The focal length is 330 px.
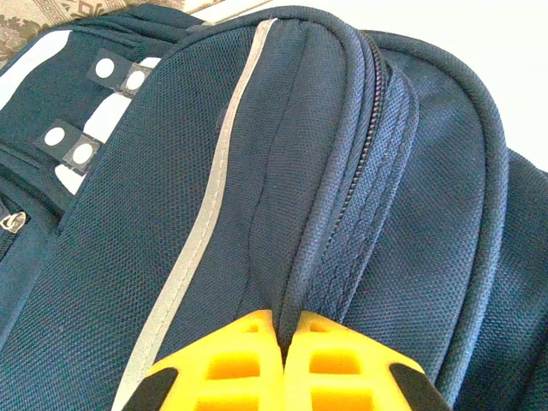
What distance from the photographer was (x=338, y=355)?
72mm

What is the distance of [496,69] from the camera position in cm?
36.6

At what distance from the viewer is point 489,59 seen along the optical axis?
14.47 inches

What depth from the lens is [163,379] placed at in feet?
0.198

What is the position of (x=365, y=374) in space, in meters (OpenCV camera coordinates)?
(0.016, 0.031, 0.061)

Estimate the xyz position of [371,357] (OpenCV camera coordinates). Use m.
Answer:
(0.019, 0.030, 0.066)

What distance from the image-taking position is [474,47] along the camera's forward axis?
369 mm

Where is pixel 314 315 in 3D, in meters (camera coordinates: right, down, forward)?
(0.010, 0.028, 0.086)

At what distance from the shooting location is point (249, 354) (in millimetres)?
71

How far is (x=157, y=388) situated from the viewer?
58 millimetres

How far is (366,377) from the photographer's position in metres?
0.060

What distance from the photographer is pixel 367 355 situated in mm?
67
